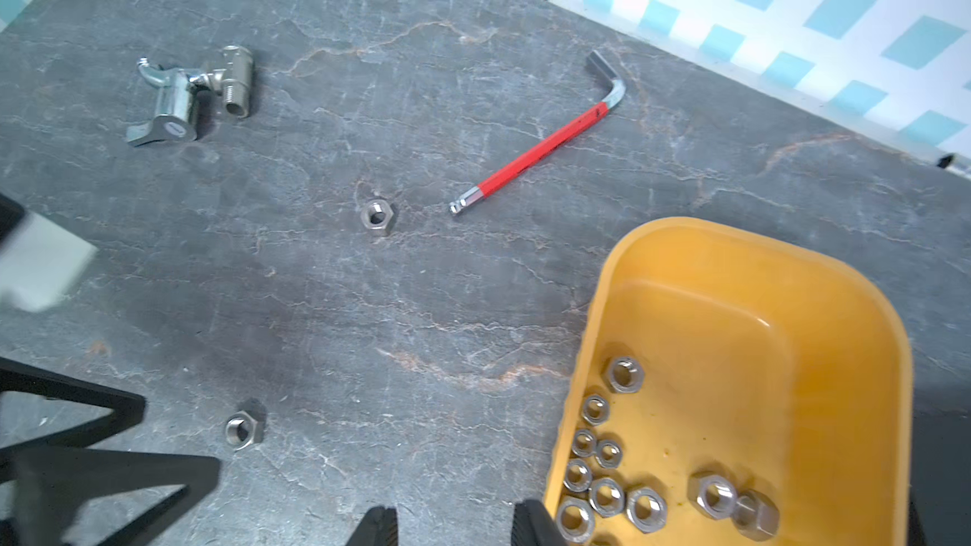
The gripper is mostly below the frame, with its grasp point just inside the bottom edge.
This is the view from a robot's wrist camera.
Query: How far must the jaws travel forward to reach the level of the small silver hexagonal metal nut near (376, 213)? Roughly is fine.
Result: 25 centimetres
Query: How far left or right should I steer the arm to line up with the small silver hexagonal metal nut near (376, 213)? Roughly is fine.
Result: left 7 centimetres
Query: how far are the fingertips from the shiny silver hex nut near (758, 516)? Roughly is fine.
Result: 23 centimetres
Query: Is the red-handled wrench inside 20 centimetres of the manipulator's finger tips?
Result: no
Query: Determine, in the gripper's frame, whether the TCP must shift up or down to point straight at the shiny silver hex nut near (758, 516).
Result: down
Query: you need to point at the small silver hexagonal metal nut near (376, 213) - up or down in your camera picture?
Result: up
